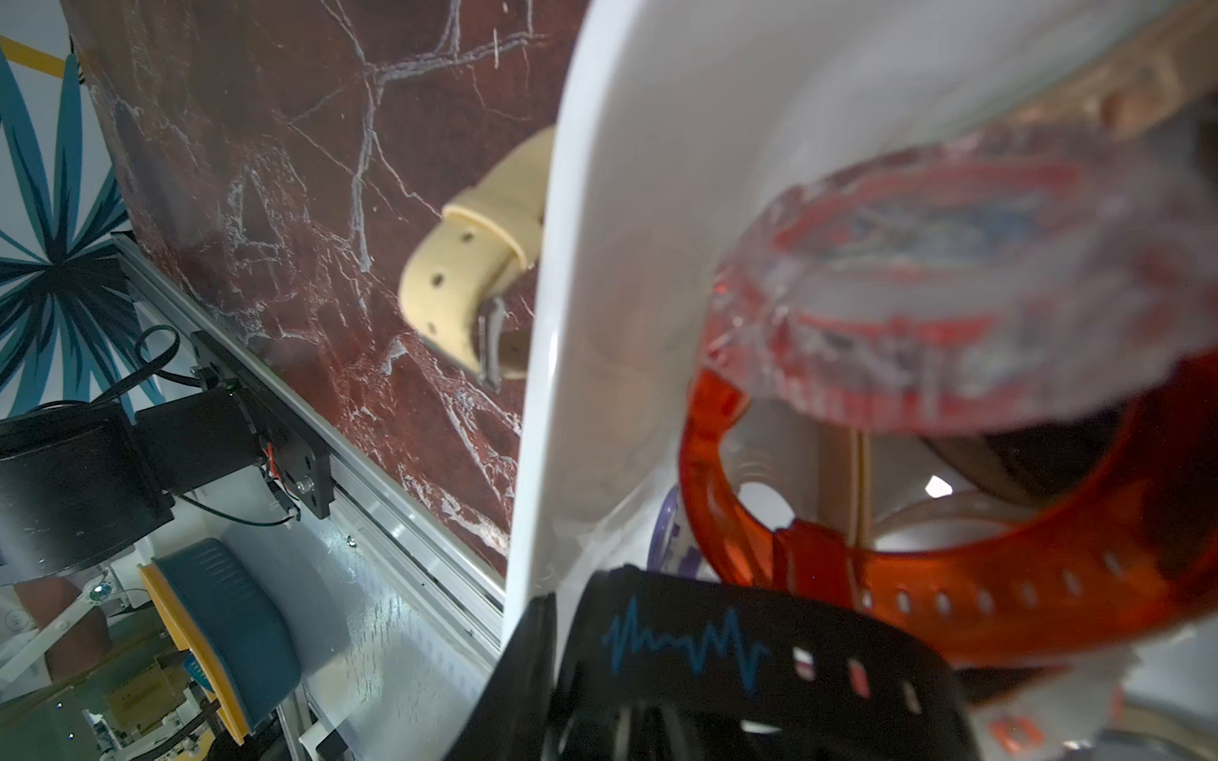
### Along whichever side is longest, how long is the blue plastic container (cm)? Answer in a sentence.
The estimated length of the blue plastic container is 22.6 cm.

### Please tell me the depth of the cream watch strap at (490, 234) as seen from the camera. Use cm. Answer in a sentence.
The cream watch strap at (490, 234) lies at roughly 5.9 cm from the camera.

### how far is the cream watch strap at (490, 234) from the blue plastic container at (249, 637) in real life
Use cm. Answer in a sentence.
A straight line from the blue plastic container at (249, 637) to the cream watch strap at (490, 234) would be 66.9 cm long.

